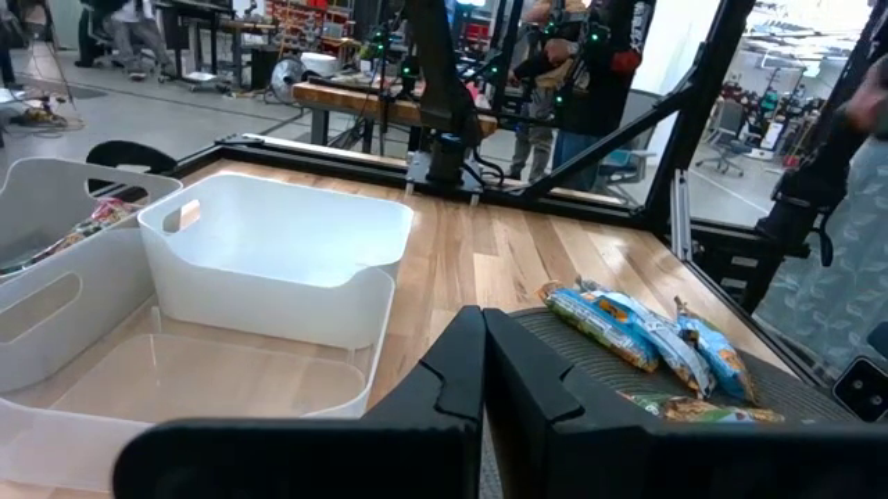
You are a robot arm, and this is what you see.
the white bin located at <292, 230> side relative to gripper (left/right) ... left
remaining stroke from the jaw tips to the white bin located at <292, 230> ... 33.5 centimeters
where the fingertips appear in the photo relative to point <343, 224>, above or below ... below
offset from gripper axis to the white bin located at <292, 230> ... 16.8 centimeters left and 7.7 centimeters down
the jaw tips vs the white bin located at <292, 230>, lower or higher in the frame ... lower
